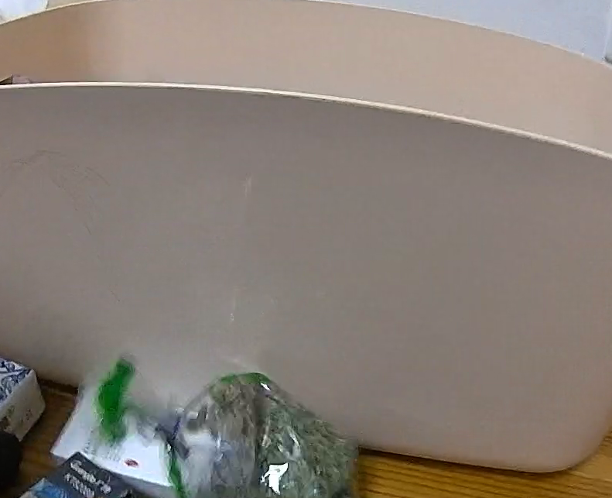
| the spot at pixel (509, 111) or the spot at pixel (108, 492) farther away | The spot at pixel (509, 111). |
| the spot at pixel (14, 345) or the spot at pixel (596, 231) farther away | The spot at pixel (14, 345). |
| the spot at pixel (202, 429) or the spot at pixel (360, 332) farther away | The spot at pixel (360, 332). |
| Euclidean distance the spot at pixel (509, 111) to the spot at pixel (14, 345) | 0.261 m. |
| camera range to the spot at pixel (2, 127) | 0.130 m. |
